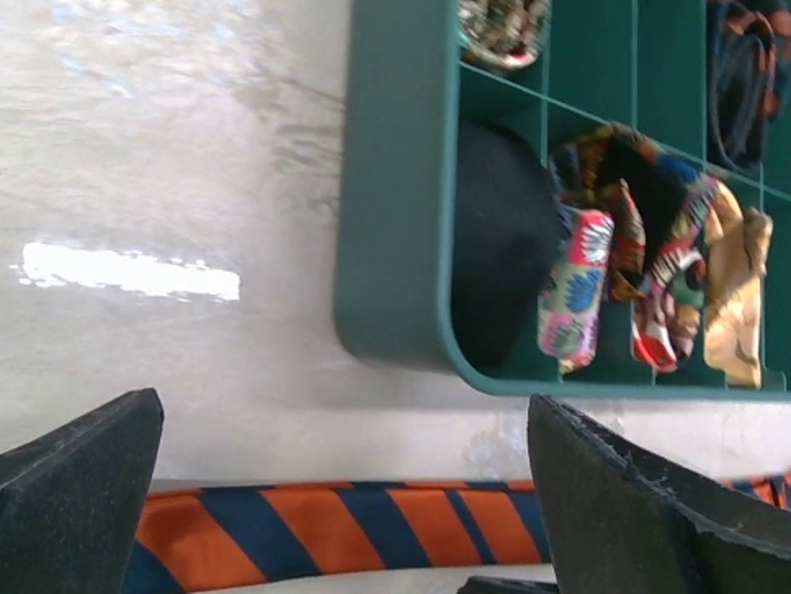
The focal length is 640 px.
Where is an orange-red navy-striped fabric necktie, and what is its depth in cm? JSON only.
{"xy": [205, 537], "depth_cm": 22.4}
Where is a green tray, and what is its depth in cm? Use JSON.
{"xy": [621, 61], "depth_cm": 29.7}
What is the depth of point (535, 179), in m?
0.247
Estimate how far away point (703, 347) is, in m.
0.311
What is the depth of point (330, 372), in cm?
27.2
